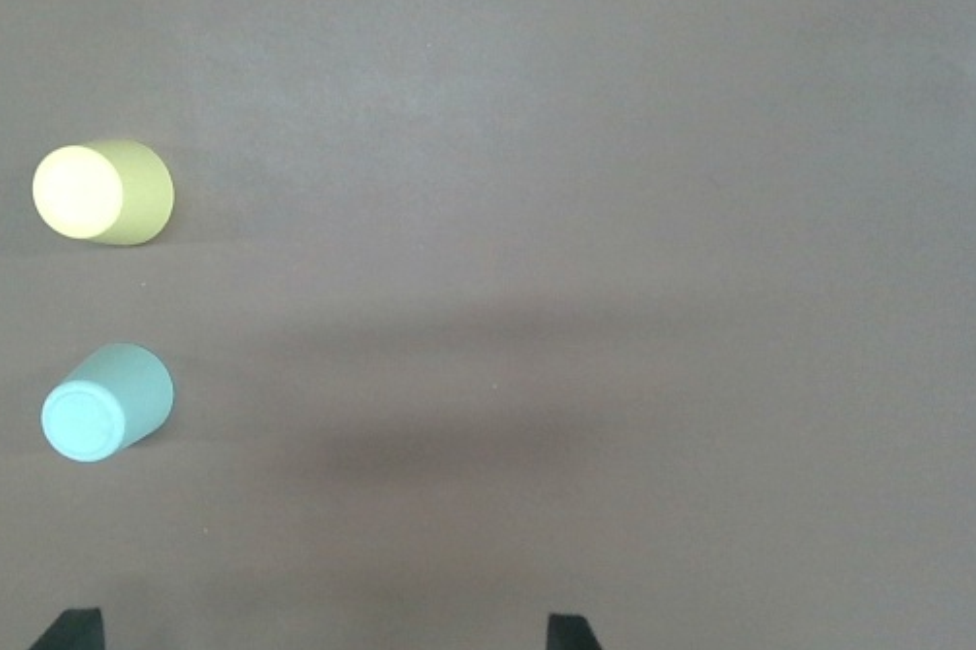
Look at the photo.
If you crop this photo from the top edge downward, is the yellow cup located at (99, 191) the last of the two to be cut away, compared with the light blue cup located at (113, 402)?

no

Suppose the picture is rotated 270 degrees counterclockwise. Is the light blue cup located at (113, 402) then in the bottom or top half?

top

